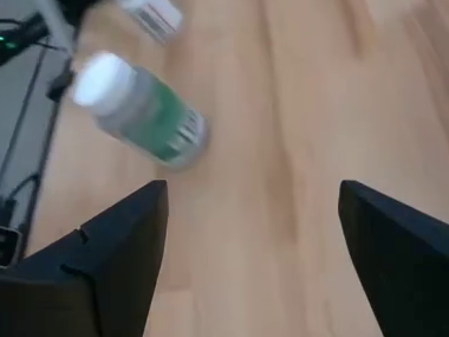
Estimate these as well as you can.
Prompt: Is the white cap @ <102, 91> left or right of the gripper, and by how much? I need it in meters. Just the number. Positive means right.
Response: -0.100

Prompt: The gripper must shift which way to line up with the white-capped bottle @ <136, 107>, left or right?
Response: left

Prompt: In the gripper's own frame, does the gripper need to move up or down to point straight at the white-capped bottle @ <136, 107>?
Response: down

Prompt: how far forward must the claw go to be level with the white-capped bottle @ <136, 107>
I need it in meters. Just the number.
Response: 0.195

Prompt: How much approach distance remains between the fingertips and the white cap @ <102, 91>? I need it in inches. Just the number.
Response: 7.3

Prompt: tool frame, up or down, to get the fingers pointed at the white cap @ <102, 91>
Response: down

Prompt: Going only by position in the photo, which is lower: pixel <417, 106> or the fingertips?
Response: the fingertips

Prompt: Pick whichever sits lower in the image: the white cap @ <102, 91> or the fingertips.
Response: the fingertips

